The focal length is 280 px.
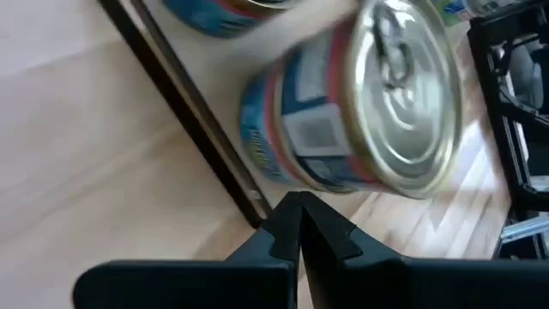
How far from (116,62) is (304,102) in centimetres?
11.4

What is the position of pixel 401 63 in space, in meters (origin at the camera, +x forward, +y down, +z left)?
(0.136, -0.046, -0.062)

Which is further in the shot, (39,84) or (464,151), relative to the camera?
(464,151)

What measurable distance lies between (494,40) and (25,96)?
636 mm

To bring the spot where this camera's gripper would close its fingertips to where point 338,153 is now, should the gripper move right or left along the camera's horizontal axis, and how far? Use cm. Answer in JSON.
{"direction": "right", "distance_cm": 2.1}

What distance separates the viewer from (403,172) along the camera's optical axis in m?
0.135

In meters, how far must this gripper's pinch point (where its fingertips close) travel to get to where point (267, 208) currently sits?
0.116

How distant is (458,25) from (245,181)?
48.3 cm

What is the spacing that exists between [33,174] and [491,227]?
2.196 feet

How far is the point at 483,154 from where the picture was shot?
1.688ft

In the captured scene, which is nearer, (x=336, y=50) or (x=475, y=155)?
(x=336, y=50)

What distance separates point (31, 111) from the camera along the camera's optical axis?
13.9cm

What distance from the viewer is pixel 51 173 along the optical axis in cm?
14.3

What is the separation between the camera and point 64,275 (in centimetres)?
14.5

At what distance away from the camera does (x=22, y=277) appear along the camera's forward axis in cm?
13.6

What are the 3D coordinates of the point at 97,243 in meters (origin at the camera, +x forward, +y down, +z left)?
(0.154, 0.048, 0.100)

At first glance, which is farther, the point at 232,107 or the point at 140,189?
the point at 232,107

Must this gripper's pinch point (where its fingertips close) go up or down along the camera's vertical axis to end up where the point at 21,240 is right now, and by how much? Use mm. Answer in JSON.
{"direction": "down", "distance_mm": 22}

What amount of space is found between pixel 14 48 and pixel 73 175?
0.222 feet

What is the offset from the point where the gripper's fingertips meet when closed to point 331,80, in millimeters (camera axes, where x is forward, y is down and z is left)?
(19, -54, -15)

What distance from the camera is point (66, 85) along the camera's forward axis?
0.148 m

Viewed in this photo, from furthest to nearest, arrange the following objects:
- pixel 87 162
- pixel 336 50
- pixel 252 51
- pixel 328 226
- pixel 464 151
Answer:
1. pixel 464 151
2. pixel 252 51
3. pixel 87 162
4. pixel 336 50
5. pixel 328 226

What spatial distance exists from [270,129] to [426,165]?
0.090m

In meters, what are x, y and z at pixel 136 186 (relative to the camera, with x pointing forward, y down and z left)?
(0.167, 0.018, 0.084)

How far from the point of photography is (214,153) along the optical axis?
0.649ft

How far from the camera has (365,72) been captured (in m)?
0.123

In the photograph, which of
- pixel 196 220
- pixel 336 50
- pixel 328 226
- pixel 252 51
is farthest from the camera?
pixel 252 51
